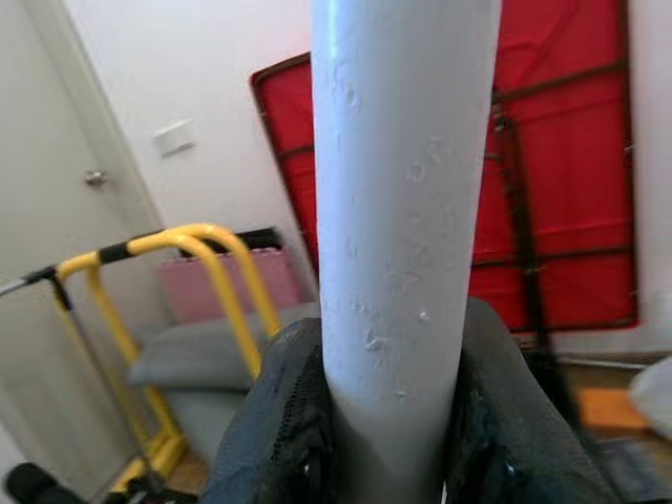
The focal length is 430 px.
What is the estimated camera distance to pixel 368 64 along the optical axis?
2.18 inches

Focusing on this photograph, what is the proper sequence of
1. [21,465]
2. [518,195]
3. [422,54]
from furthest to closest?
[518,195]
[21,465]
[422,54]

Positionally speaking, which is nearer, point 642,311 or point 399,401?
point 399,401

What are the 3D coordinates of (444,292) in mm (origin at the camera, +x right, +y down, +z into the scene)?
(15, 6, 61)

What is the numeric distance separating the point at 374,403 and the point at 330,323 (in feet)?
0.045

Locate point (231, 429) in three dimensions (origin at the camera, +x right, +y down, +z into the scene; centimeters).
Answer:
(-1.5, 2.6, 6.1)

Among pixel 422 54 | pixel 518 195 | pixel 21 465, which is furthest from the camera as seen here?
pixel 518 195

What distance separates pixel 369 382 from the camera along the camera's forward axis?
0.210 ft

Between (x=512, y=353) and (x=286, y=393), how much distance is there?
3.7 centimetres

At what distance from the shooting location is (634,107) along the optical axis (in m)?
0.868

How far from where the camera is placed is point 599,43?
846 mm

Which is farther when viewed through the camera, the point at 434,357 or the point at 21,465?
the point at 21,465

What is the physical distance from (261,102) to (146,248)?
471 mm

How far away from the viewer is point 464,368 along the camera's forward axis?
0.227 feet

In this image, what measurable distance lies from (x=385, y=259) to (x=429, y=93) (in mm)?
23

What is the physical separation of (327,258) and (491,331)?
0.107 ft

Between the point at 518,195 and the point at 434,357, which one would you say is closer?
the point at 434,357

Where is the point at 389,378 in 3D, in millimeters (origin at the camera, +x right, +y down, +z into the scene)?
(8, 19, 63)

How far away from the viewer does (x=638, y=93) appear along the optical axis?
0.872 meters

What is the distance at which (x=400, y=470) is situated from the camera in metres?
0.069

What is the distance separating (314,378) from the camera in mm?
67

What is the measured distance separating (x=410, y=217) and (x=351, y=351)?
22mm

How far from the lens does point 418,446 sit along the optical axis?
0.068 metres
